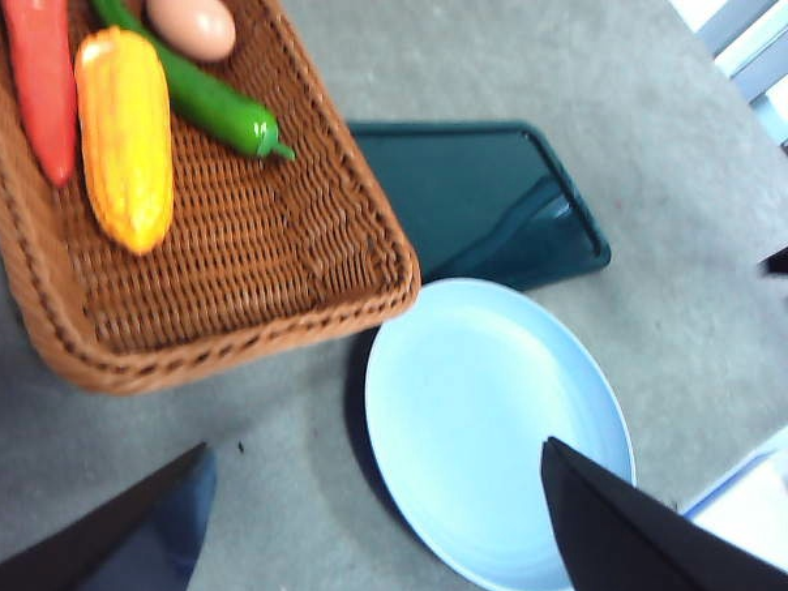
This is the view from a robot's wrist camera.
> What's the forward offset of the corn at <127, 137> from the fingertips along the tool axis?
Roughly 20.6 centimeters ahead of the tips.
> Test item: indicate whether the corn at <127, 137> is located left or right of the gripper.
It's left for the corn at <127, 137>.
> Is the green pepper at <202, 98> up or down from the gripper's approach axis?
Go up.
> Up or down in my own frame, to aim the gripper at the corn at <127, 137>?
Move up.
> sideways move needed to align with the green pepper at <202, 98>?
Approximately 10.9 centimeters to the left.
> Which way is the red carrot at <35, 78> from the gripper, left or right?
Left, that's it.
